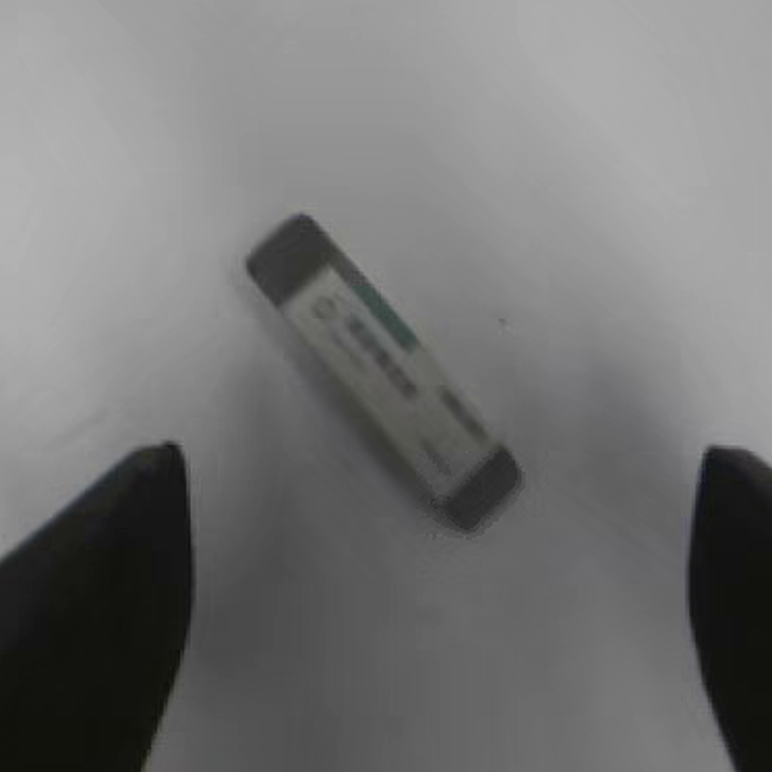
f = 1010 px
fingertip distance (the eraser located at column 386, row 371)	6.5 centimetres
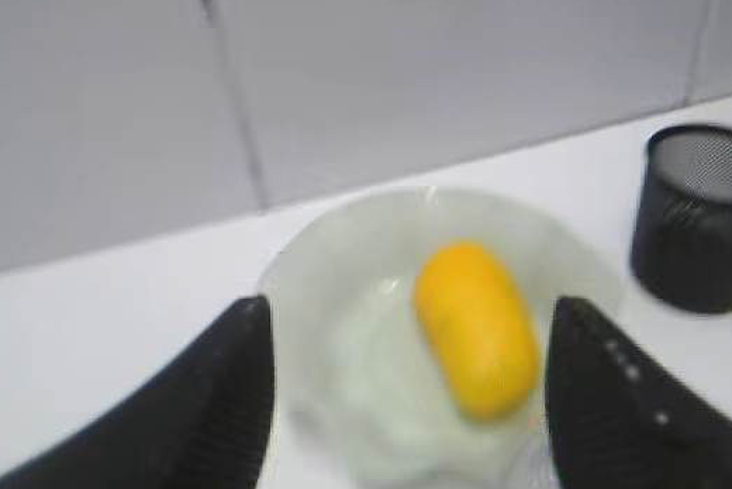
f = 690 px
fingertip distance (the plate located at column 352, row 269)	34.3 centimetres
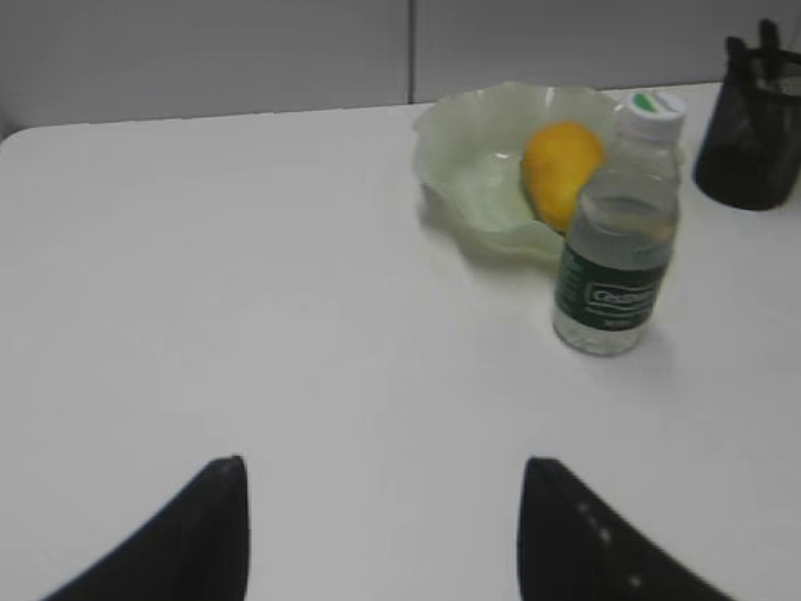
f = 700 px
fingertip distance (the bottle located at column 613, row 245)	33.7 centimetres
